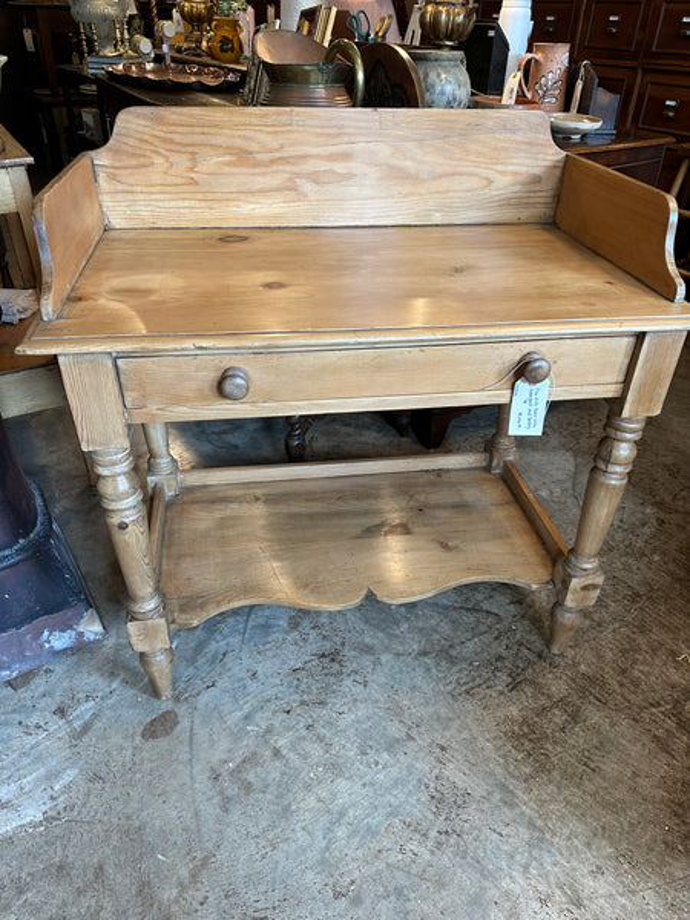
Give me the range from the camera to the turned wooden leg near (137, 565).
About 1.52 metres

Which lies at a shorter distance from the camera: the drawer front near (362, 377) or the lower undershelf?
The drawer front

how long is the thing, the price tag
About 0.08 metres

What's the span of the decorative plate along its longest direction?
About 0.43 metres

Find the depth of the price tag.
About 1.44 metres

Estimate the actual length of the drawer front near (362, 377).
About 0.74 metres

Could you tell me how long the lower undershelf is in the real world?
About 0.72 metres

